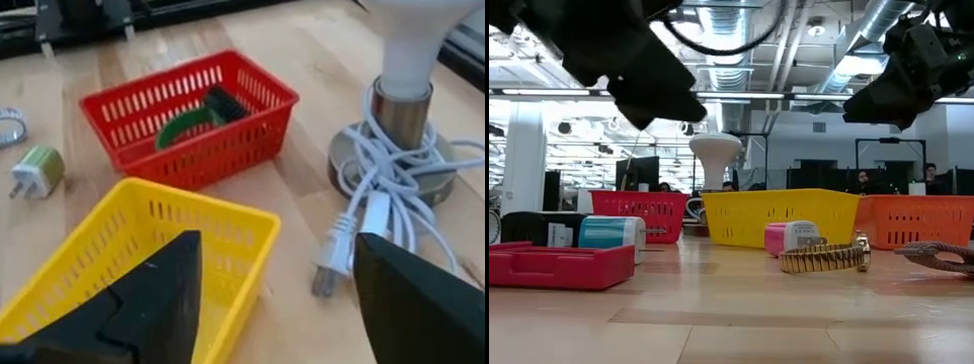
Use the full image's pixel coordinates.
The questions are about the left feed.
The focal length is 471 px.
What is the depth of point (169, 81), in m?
0.423
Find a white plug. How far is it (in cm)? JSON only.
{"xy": [38, 172], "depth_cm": 37.5}
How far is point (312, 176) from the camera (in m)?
0.384
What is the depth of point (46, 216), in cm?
37.4
